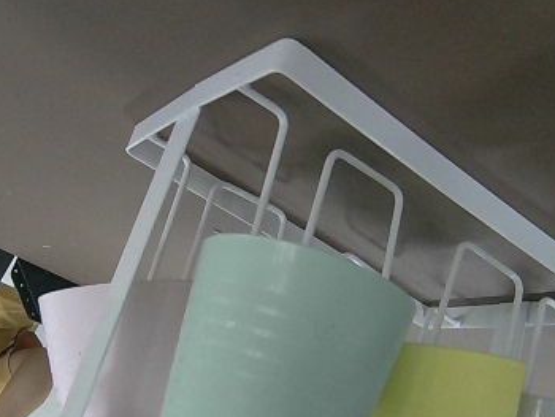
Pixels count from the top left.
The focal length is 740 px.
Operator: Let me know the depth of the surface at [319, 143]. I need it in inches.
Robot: ~13.0 inches
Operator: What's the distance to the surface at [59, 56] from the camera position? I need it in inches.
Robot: ~13.0 inches
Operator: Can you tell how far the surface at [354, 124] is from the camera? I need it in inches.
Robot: ~11.0 inches
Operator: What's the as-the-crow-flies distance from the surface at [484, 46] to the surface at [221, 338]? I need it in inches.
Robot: ~4.9 inches
